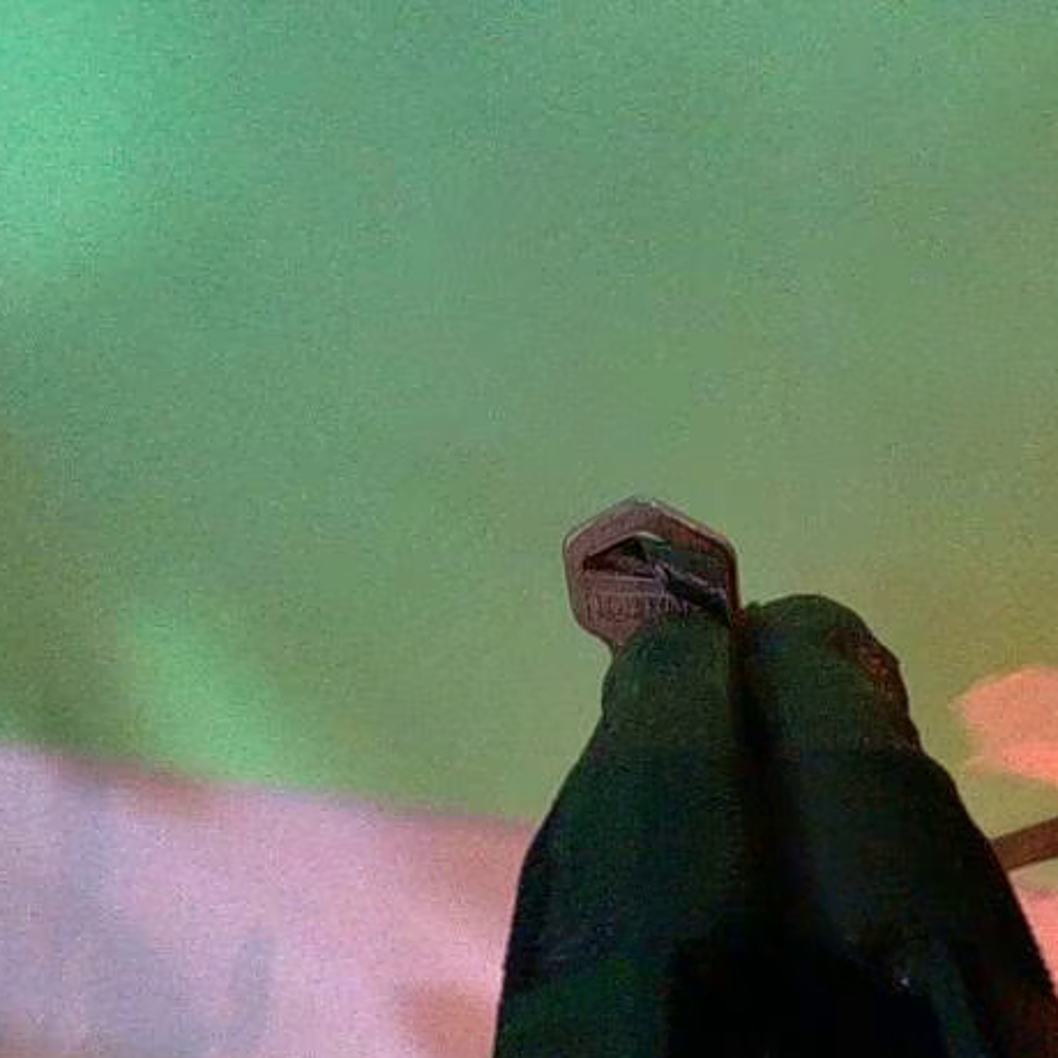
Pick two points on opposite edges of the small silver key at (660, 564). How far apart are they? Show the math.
Real span ~ 1.8 cm
Endpoints: (569, 588), (732, 546)
Span in pixels = sqrt((732 - 569)**2 + (588 - 546)**2) = 168 px
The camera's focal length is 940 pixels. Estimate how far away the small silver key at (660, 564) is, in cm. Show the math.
Depth = focal length * real span / span in pixels = 940 * 1.8 / 168 = 10.1 cm
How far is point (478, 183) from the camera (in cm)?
16.6
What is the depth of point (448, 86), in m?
0.156
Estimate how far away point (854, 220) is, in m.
0.154
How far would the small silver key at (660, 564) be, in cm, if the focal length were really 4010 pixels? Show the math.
Depth = focal length * real span / span in pixels = 4010 * 1.8 / 168 = 43.0 cm
